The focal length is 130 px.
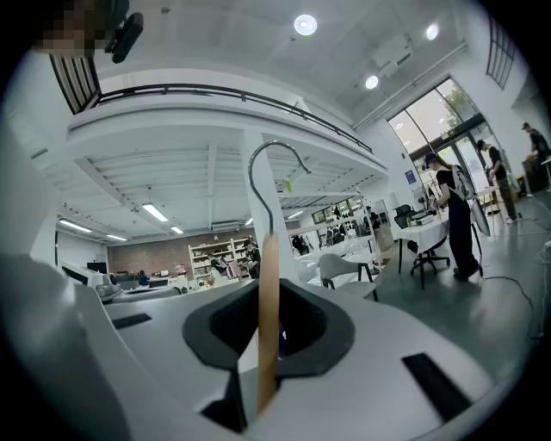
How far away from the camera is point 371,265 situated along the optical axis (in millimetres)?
2870

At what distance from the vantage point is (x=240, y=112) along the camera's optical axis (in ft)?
4.407

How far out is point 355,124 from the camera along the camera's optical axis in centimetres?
433.7

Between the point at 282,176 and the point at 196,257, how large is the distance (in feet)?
15.754

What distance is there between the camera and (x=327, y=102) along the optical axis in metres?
3.654

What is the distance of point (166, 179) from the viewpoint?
2.015m

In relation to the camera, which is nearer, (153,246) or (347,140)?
(347,140)

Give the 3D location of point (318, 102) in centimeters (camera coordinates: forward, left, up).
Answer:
(340.2, -148.8, 383.4)

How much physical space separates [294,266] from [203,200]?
3106mm

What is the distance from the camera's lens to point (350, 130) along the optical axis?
4.434 metres

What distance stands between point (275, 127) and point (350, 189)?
4.963 metres

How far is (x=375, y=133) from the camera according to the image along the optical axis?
4.041 meters

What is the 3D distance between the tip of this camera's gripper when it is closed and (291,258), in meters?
1.084

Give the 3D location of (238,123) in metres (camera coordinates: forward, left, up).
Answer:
(1.312, 0.408, 1.090)

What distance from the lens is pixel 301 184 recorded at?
156.89 inches

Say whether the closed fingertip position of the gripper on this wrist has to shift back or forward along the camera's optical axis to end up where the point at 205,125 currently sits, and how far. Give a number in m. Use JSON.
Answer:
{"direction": "forward", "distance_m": 1.013}

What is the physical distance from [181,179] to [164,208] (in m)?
1.571

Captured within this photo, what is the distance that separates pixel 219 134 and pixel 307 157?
1.910m

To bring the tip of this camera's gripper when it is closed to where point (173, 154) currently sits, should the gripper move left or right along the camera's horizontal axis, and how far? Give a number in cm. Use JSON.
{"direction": "left", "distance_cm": 150.7}

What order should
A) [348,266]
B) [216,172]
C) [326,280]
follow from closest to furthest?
[326,280], [348,266], [216,172]

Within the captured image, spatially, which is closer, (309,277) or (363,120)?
(309,277)

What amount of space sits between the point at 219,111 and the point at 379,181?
19.237 ft

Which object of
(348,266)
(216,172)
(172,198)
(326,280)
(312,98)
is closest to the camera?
(326,280)

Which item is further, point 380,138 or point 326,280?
point 380,138

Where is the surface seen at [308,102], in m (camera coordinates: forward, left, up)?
(3.385, -1.148, 3.759)

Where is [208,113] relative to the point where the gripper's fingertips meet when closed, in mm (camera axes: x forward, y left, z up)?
(1066, 740, 1241)

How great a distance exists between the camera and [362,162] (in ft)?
9.046
